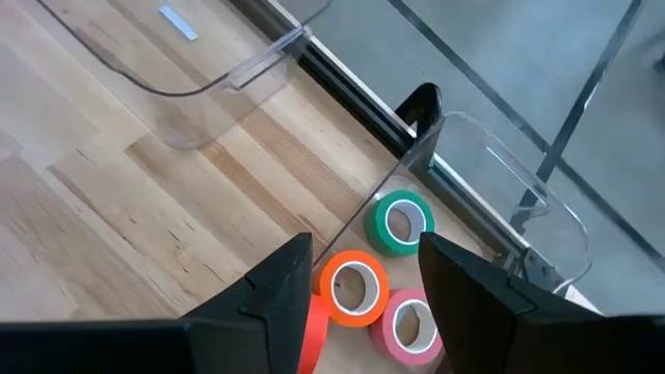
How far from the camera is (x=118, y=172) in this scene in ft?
0.88

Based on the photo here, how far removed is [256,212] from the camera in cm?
29.6

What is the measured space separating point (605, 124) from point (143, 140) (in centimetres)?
251.7

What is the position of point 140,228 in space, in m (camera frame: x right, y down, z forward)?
(-0.155, 0.032, 0.262)

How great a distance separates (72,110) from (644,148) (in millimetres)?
2806

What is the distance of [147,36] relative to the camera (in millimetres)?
311

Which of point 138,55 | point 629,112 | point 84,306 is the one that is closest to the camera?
point 84,306

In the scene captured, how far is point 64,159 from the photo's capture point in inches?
10.18

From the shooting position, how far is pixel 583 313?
0.193 feet

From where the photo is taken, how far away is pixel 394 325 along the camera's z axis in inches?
10.87

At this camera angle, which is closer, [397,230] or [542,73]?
[397,230]

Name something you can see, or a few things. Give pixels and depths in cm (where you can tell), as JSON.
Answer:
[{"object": "clear bin", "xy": [488, 165]}, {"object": "pink roll", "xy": [409, 324], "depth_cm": 29.9}, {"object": "orange roll", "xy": [353, 289], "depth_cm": 29.8}, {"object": "green roll", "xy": [403, 220], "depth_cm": 32.1}]

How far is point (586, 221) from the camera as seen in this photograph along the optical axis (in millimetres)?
1710

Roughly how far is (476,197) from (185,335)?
0.36 m

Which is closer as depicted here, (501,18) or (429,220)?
(429,220)

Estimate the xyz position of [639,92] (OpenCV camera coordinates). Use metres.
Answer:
(2.043, -0.639, 2.260)

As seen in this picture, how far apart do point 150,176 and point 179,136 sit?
0.139ft

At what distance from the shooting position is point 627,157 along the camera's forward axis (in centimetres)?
199.4
